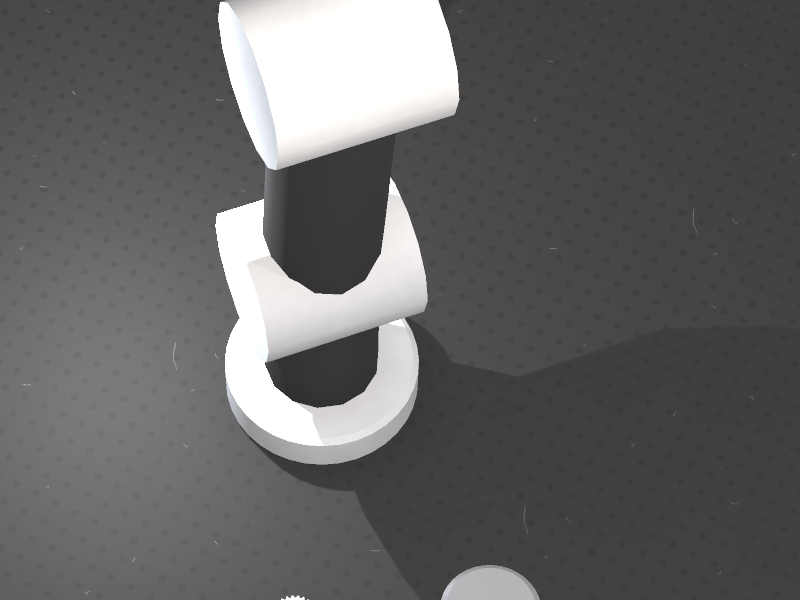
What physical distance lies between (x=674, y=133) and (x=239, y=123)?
328 millimetres

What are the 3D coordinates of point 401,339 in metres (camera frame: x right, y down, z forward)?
(0.001, 0.028, 2.239)

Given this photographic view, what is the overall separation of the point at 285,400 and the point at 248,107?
1.252 ft

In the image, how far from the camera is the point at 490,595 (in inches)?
80.24

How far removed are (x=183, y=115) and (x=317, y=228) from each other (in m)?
0.420

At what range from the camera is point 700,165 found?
236.3 cm

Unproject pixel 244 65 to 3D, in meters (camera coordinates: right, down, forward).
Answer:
(-0.091, -0.138, 1.848)

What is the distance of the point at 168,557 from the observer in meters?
2.185

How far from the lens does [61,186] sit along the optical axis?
2344 mm

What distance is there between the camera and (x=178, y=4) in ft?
7.982

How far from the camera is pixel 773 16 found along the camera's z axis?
7.993ft

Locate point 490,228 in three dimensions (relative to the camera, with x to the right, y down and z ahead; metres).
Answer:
(0.067, -0.053, 2.330)

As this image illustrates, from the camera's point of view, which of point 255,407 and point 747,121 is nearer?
point 255,407

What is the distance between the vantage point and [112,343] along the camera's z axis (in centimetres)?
227.4

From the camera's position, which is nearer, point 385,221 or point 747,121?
point 385,221

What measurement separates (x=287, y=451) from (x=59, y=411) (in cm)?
16.9

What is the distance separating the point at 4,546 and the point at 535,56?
56.8 centimetres

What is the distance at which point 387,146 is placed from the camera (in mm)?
1925

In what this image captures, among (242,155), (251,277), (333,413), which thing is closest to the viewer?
(251,277)

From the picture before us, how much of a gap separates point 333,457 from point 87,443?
0.577 feet

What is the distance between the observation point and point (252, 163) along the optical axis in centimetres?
235.7

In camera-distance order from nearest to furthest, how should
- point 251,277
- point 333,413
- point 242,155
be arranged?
1. point 251,277
2. point 333,413
3. point 242,155
